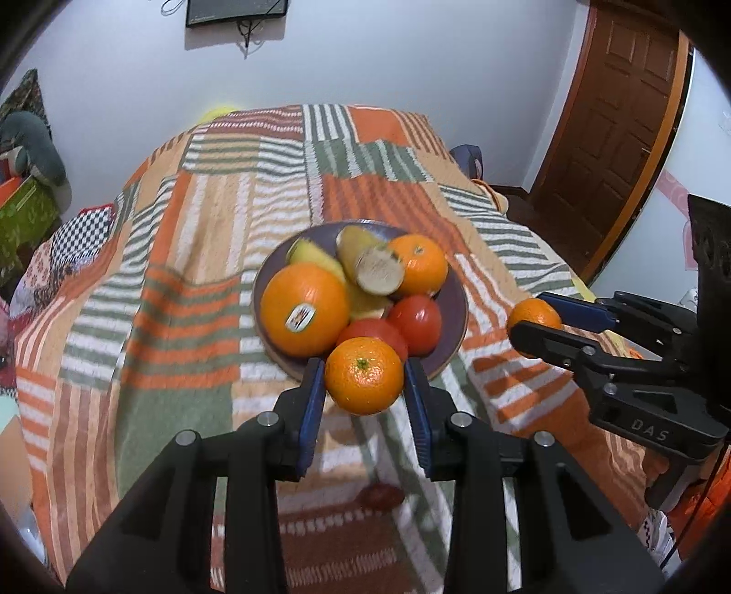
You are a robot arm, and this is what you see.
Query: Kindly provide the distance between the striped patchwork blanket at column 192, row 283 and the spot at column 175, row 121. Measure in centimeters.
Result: 110.9
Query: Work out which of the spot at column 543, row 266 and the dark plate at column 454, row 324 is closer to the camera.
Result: dark plate at column 454, row 324
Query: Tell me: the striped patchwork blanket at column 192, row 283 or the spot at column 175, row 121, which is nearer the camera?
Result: striped patchwork blanket at column 192, row 283
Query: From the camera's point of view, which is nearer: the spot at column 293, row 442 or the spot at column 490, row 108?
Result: spot at column 293, row 442
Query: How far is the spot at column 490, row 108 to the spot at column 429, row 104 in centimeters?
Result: 45.5
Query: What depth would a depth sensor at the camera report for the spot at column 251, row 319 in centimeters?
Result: 22.3
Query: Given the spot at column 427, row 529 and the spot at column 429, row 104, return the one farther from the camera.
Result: spot at column 429, row 104
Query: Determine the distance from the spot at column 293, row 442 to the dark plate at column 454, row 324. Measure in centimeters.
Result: 19.3
